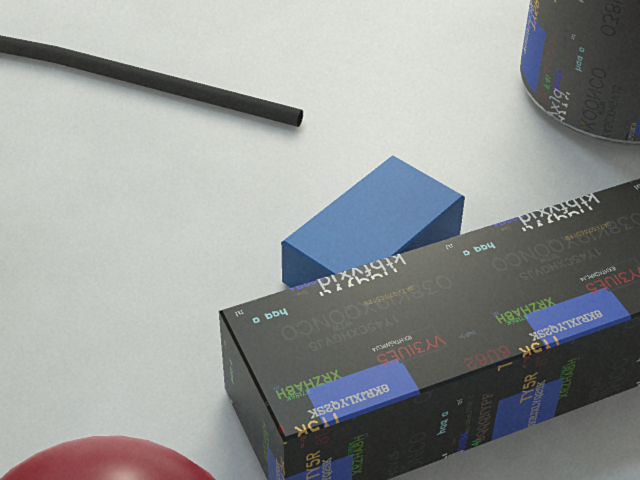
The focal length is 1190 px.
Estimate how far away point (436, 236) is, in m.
0.365
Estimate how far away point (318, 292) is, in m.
0.315
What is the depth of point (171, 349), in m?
0.347
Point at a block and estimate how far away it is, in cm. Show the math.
Position in the image: (373, 223)
Endpoints: (283, 240), (448, 188)
Size in the image = √((448 - 283)² + (240 - 188)²) = 173 px
Real size ≈ 5.5 cm
Distance = focal length · real size / size in the image = 1190 · 5.5 / 173 = 37.8 cm
